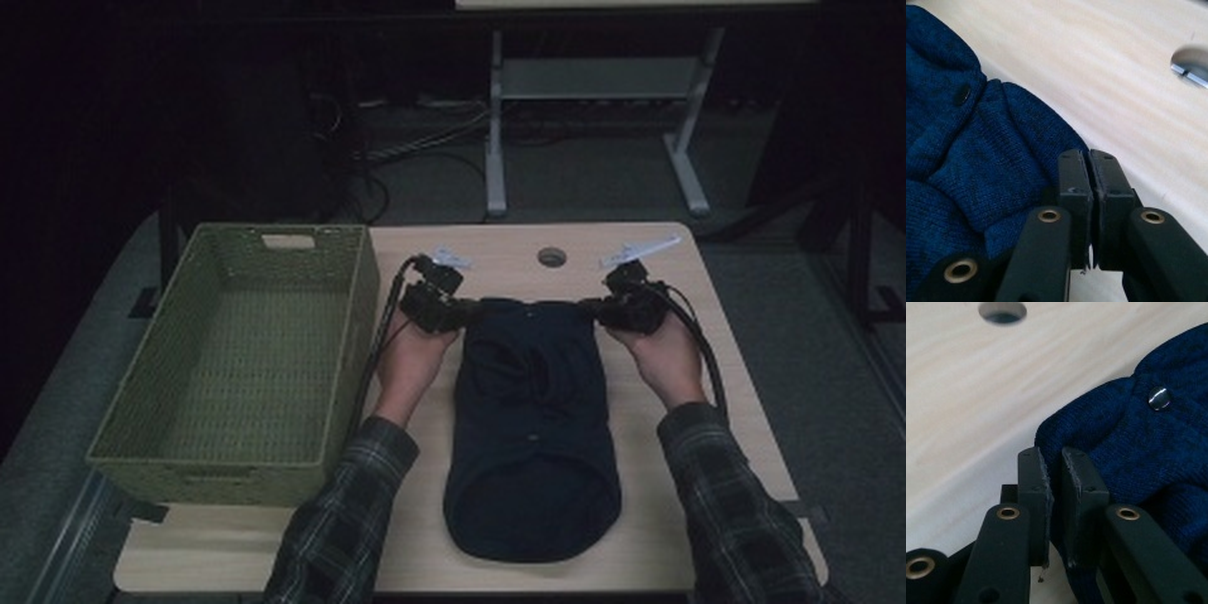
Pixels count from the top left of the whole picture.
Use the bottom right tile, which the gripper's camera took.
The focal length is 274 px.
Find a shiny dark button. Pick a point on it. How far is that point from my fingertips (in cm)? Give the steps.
Where the fingertips would meet: pixel (1049, 471), depth: about 11.4 cm
Shiny dark button: pixel (1159, 398), depth: about 13.8 cm
Ahead = object depth - fingertip depth = 13.8 - 11.4 = 2.4 cm
Right of the fingertips: about 5.8 cm
Down from the fingertips: about -3.5 cm
Distance = sqrt(ahead^2 + right^2 + down^2) = sqrt(2.4^2 + 5.8^2 + (-3.5)^2) = 7.2 cm
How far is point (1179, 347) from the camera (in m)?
0.171
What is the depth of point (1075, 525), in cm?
7.9
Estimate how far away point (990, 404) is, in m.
0.218
